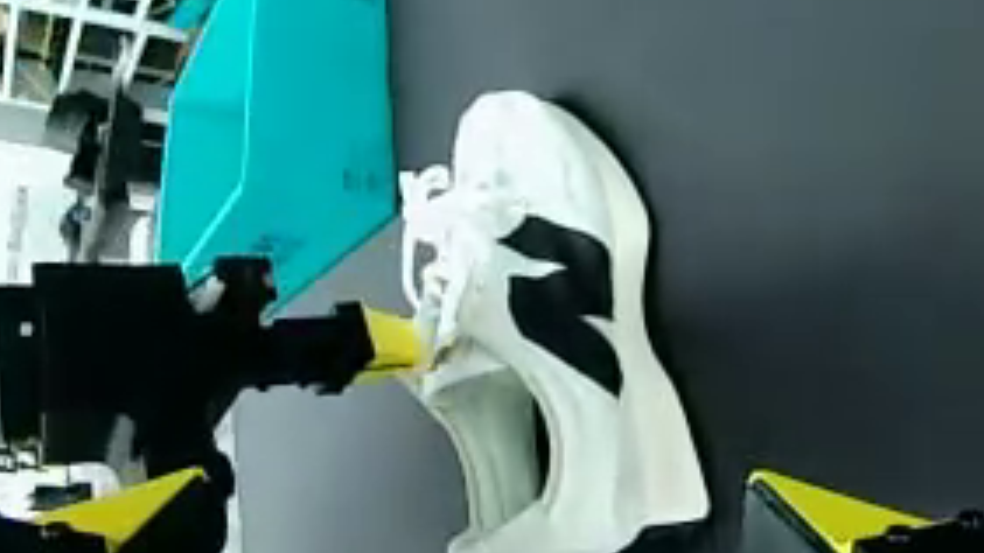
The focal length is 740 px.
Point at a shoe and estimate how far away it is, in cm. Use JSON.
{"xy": [523, 239], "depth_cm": 37.8}
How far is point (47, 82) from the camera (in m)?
4.26
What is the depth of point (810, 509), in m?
0.09
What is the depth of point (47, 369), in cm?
21.8
